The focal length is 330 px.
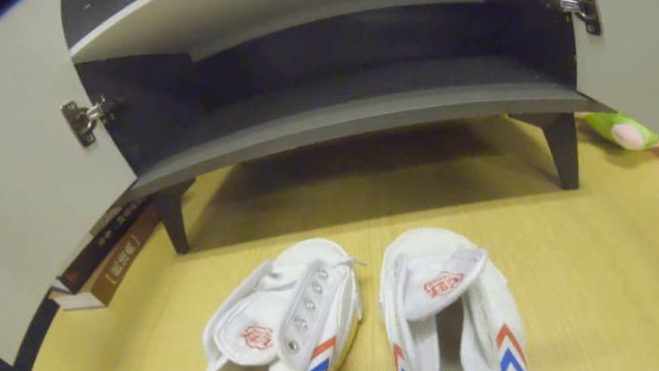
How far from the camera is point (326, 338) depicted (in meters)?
0.168

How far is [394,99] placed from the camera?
0.281 metres

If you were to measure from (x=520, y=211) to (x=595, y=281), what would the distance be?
114 millimetres

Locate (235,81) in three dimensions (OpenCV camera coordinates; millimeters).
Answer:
(-171, -224, 541)

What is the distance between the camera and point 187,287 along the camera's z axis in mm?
330

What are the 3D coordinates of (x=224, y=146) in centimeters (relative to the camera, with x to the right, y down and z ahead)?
(-10.2, -4.8, 30.3)

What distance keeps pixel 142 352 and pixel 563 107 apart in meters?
0.490

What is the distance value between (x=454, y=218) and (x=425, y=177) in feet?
0.316

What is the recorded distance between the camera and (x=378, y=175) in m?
0.416

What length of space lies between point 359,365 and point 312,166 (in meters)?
0.362

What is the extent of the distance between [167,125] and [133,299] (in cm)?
27.1

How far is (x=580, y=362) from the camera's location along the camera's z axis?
12.9 cm

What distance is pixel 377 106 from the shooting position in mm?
272

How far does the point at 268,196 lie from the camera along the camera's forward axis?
0.456 meters

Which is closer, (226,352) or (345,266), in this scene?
(226,352)

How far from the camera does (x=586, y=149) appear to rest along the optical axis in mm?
345

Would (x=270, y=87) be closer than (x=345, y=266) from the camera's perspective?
No

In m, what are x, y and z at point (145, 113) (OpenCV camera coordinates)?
(-0.241, -0.124, 0.362)

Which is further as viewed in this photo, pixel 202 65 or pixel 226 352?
pixel 202 65

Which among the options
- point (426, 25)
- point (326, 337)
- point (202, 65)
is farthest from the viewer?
point (202, 65)

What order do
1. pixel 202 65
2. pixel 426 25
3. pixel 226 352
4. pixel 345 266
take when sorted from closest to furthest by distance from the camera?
1. pixel 226 352
2. pixel 345 266
3. pixel 426 25
4. pixel 202 65

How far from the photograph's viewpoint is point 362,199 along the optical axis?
1.225 feet

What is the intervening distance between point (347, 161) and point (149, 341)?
14.97 inches
